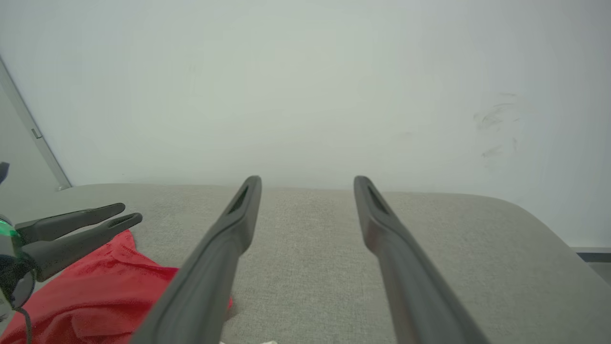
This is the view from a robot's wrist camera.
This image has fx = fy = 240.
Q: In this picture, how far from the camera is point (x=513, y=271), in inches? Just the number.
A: 11.6
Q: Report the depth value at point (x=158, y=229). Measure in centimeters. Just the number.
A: 39.5
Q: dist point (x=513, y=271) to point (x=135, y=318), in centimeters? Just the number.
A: 45.0
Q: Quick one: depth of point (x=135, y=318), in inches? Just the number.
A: 8.7
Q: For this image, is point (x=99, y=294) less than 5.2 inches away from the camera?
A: no
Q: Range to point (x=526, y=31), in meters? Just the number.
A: 0.461
